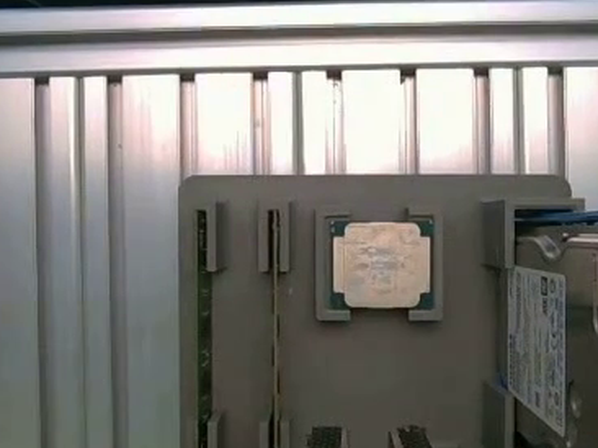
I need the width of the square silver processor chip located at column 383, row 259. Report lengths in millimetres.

About 48 mm, judging by the image.

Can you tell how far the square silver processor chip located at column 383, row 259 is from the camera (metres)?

Looks like 0.32 m.

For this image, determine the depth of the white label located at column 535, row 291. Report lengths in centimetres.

I'd say 27 cm.

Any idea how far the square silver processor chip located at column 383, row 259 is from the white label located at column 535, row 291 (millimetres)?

My estimate is 78 mm.

